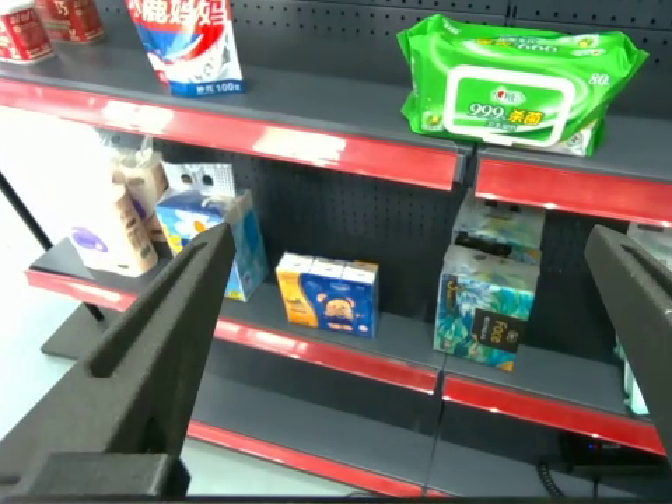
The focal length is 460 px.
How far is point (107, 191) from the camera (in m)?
0.771
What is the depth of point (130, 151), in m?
0.833
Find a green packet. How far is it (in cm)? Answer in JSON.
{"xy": [517, 86], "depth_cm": 42.1}
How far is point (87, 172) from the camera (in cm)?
75.6
